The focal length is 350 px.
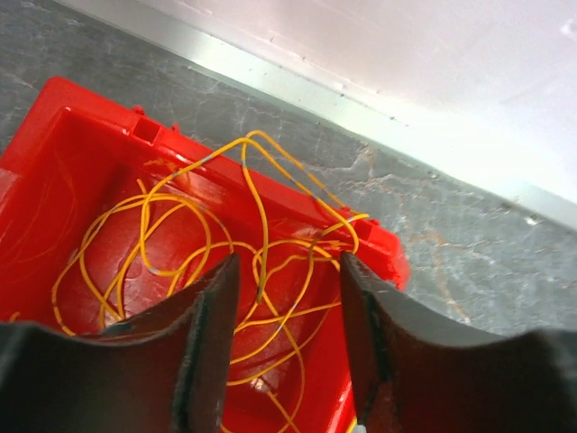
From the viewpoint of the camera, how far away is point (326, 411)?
168 millimetres

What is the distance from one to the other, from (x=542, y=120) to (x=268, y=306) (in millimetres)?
194

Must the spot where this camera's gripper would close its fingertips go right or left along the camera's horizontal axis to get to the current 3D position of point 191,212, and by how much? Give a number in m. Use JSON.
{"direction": "left", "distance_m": 0.054}

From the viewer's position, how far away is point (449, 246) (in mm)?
242

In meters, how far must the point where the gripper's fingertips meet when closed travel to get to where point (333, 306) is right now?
0.065

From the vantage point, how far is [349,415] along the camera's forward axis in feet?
0.558

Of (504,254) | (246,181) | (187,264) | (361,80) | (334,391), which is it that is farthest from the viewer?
(504,254)

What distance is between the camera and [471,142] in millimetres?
250

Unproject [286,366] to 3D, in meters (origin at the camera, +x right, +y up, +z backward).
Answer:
(-0.005, -0.086, -0.202)

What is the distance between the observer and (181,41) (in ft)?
0.711

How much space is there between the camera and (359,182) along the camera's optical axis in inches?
8.97

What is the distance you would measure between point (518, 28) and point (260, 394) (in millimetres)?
222

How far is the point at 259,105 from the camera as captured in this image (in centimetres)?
21.5

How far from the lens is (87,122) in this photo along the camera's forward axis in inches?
4.79

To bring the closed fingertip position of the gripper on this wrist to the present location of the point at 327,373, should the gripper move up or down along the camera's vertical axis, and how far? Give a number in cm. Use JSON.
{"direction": "down", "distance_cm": 6.0}

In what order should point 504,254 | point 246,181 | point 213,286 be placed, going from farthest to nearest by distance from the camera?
point 504,254, point 246,181, point 213,286

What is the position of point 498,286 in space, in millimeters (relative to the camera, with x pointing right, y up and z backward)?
(145, -49, -249)

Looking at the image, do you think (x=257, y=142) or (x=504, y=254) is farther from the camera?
(x=504, y=254)

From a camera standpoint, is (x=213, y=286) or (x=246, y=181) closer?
(x=213, y=286)

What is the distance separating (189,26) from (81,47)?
6.4 centimetres

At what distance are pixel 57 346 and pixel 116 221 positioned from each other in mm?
162

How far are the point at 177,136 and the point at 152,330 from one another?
0.077 m

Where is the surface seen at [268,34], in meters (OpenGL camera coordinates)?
(-0.015, 0.109, -0.210)

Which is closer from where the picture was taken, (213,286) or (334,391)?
(213,286)

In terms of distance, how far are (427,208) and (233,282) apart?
159 mm

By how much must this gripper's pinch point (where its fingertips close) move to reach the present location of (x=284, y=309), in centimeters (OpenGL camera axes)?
(-0.3, -3.4, -5.5)

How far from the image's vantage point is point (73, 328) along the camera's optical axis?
178 millimetres
